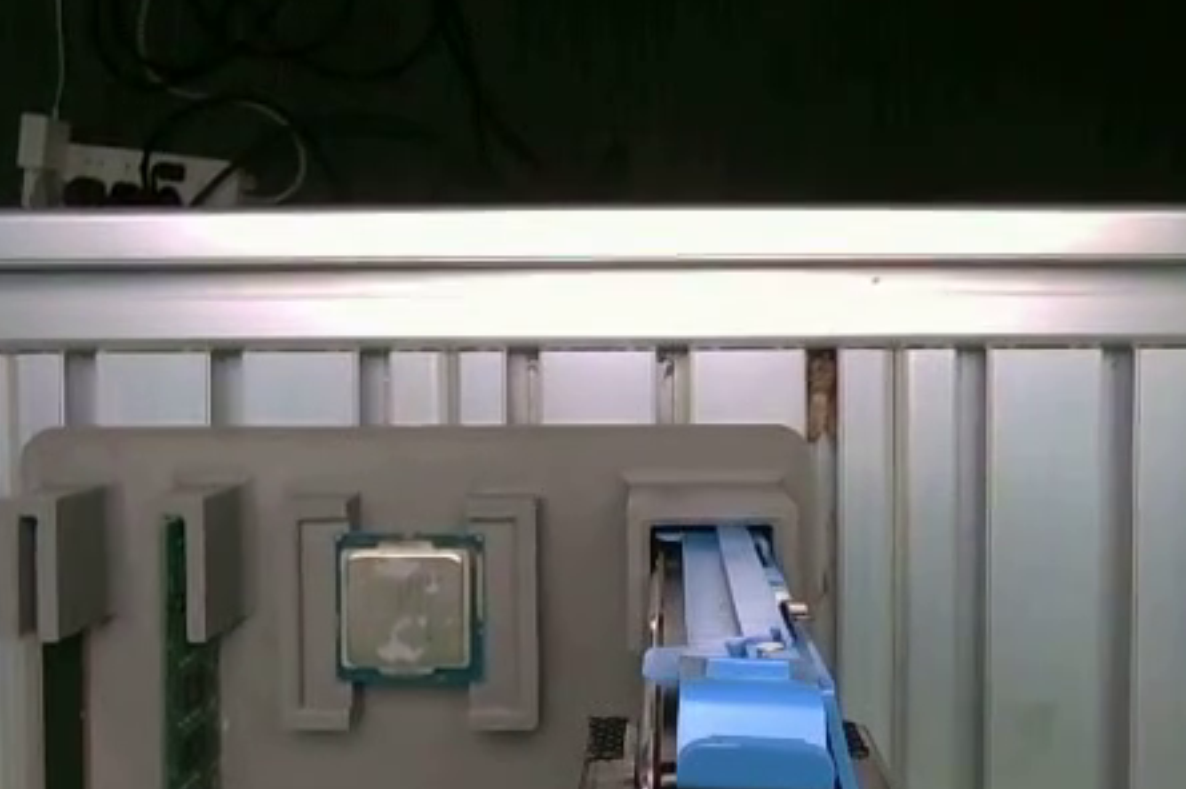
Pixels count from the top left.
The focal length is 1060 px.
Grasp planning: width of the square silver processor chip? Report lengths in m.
0.037 metres
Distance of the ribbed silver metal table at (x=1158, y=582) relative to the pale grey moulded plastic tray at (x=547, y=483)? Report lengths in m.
0.167 metres
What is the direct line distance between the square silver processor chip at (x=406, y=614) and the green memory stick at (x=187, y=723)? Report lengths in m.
0.059 metres
